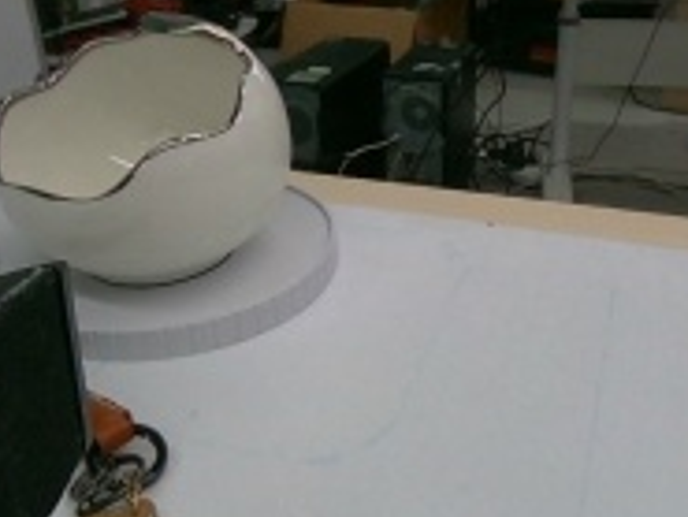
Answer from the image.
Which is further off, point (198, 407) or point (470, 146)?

point (470, 146)

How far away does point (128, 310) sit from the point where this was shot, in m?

0.356 meters

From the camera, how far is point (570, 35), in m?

1.743 meters

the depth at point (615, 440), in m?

0.287 meters

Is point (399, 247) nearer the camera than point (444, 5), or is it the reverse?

point (399, 247)

